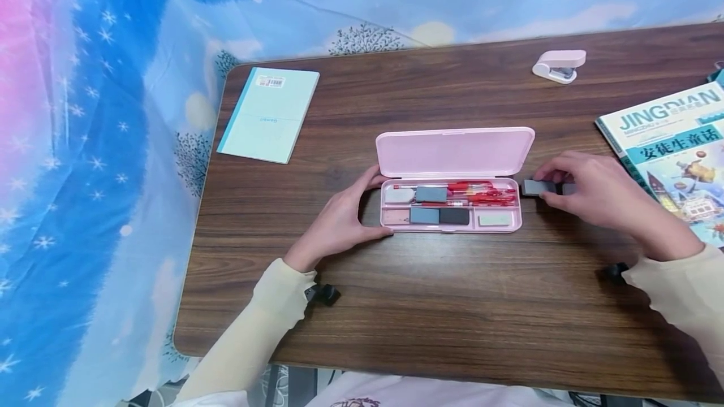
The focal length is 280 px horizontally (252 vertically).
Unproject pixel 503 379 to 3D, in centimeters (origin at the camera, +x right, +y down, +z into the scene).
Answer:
(17.7, 25.1, 36.7)

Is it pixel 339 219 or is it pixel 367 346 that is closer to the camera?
pixel 339 219

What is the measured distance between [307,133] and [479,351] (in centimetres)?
46.4

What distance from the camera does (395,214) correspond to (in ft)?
1.437

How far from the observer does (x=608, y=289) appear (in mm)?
381

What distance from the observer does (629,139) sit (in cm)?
41.5

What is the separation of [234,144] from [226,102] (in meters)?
0.110

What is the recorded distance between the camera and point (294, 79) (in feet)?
1.782

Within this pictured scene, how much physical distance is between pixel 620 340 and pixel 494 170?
0.290m

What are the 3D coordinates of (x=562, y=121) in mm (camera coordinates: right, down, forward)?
(311, -148, 450)

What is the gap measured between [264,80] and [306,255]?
0.410 meters

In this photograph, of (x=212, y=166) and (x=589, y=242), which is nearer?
(x=589, y=242)

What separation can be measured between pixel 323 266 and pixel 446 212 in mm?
210

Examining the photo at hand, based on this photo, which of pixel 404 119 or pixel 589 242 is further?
pixel 404 119

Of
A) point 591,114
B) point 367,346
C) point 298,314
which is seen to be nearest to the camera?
point 298,314

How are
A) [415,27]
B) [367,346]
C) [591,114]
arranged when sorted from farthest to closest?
1. [415,27]
2. [591,114]
3. [367,346]

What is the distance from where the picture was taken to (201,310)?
44.8cm

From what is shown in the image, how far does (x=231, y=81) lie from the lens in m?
0.565

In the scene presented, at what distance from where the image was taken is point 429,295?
1.350 feet

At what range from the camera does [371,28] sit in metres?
0.501

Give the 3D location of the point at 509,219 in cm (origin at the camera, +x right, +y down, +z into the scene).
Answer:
(20.6, 2.3, 41.1)

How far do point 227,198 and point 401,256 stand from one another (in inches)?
12.67

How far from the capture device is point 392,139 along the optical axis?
1.260ft
